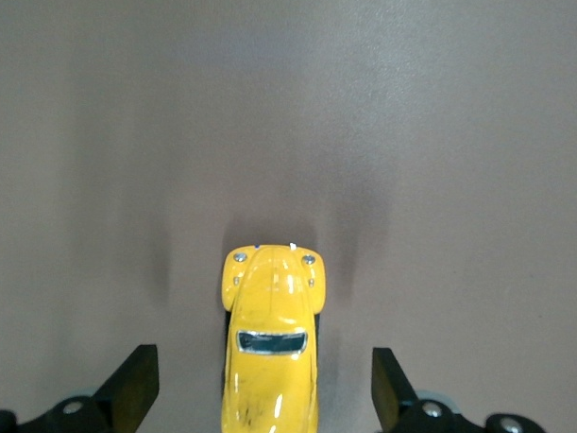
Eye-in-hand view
The camera sees the spot at (141,188) at a depth of 17.3 centimetres.
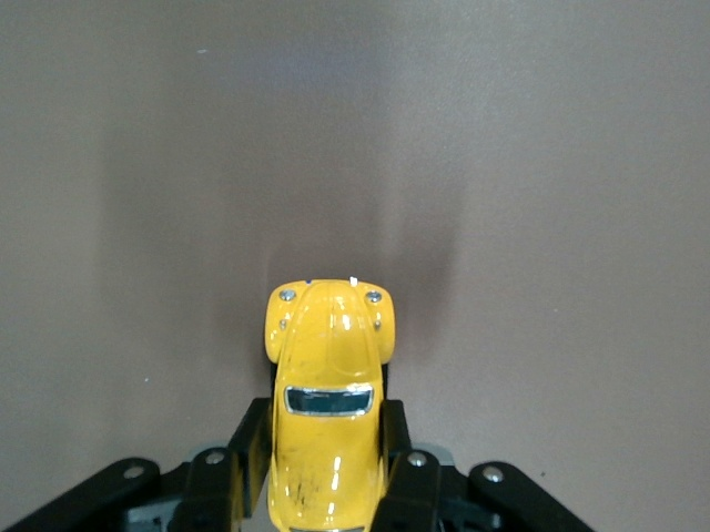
The camera sees the spot at (421,167) at a depth of 16.3 centimetres.
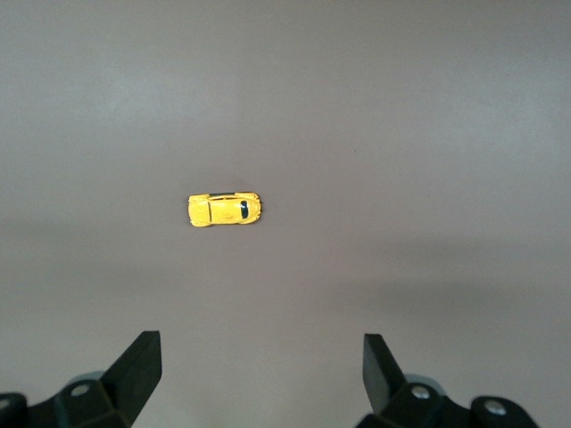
The camera sees the spot at (319,234) at a depth of 52.3 centimetres.
